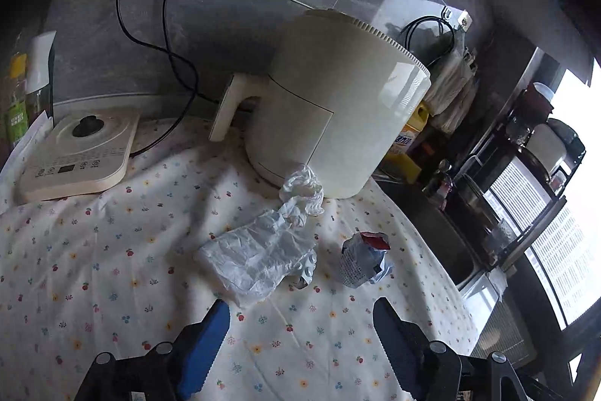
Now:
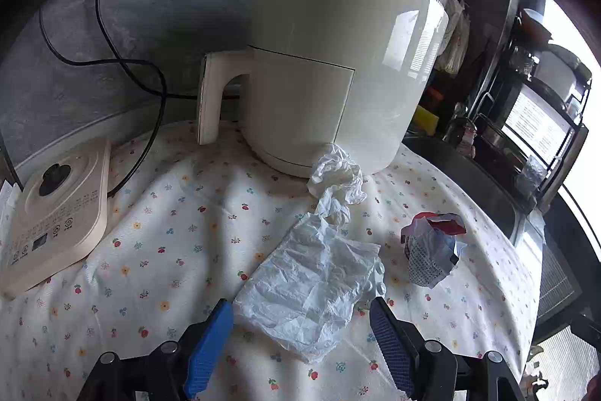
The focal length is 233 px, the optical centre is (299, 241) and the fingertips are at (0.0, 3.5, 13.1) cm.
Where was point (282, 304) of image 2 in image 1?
[232, 257]
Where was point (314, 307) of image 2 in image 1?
[254, 267]
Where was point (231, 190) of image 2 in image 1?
[222, 180]
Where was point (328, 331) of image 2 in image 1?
[259, 286]
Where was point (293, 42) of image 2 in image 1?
[296, 82]
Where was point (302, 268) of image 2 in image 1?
[254, 241]
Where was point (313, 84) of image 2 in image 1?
[301, 118]
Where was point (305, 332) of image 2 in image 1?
[243, 281]
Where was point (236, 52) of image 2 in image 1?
[257, 77]
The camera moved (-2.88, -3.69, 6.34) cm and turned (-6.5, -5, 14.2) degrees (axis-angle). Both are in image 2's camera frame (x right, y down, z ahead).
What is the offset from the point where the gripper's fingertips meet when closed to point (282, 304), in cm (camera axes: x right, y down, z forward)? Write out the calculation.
Same point in image 1: (232, 257)
Lens distortion: small
With the camera's turn undone = (232, 257) rotated by (6.5, 5, -14.2) degrees = (256, 244)
Parallax in y = 244 - 304 = -60 px
Pixels from centre = 244 - 241 = 3 px
Depth = (focal length × move down - pixels from centre × move ahead) / parallax = (233 × (-3.69) - 3 × 6.34) / (-60) = (-859.77 - 19.02) / (-60) = -878.79 / (-60) = 14.6 cm
Right of the camera = (x - centre x) × depth / focal length = (282 - 299) × 14.6 / 233 = -1.1 cm
Down from the camera = (y - centre y) × depth / focal length = (304 - 241) × 14.6 / 233 = 3.9 cm
From the fingertips = (right, down, depth) - fingertips = (-1.1, 3.9, 14.6) - (0.0, 3.5, 13.1) = (-1.1, 0.4, 1.5) cm
Between the fingers? maybe
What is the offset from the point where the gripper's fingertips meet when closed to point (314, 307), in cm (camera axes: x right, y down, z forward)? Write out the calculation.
Same point in image 1: (254, 267)
Lens distortion: small
With the camera's turn undone = (254, 267) rotated by (6.5, 5, -14.2) degrees = (279, 248)
Parallax in y = 248 - 307 = -59 px
Pixels from centre = 248 - 241 = 7 px
Depth = (focal length × move down - pixels from centre × move ahead) / parallax = (233 × (-3.69) - 7 × 6.34) / (-59) = (-859.77 - 44.38) / (-59) = -904.15 / (-59) = 15.3 cm
Right of the camera ≈ 1.0 cm
Down from the camera ≈ 4.5 cm
From the fingertips = (right, down, depth) - fingertips = (1.0, 4.5, 15.3) - (0.0, 3.5, 13.1) = (1.0, 1.0, 2.2) cm
Between the fingers? no
